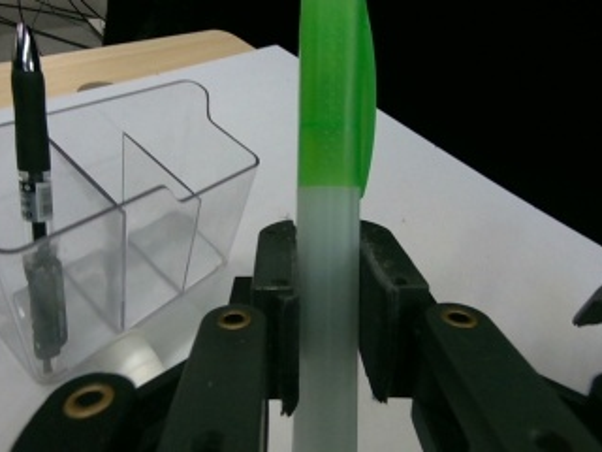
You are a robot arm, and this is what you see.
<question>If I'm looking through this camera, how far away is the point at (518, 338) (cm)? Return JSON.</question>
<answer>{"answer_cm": 30.8}</answer>
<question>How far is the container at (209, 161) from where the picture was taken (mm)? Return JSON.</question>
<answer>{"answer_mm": 232}</answer>
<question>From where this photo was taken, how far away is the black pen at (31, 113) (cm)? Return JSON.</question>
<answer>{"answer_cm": 15.1}</answer>
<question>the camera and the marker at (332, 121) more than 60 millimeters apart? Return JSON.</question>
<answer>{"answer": true}</answer>
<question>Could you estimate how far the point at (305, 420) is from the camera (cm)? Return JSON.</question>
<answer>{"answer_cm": 8.6}</answer>
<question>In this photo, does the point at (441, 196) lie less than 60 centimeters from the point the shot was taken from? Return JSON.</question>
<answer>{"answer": true}</answer>
